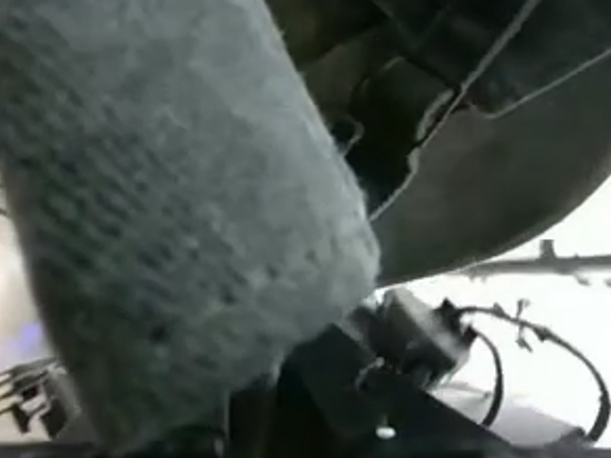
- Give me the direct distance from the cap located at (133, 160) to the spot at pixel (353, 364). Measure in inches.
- approximately 1.3 inches
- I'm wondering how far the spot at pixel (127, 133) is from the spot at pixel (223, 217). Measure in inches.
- approximately 0.6 inches
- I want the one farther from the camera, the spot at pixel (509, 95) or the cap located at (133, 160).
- the spot at pixel (509, 95)
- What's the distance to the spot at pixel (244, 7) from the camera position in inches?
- approximately 3.3 inches
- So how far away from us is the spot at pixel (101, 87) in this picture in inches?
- approximately 2.8 inches
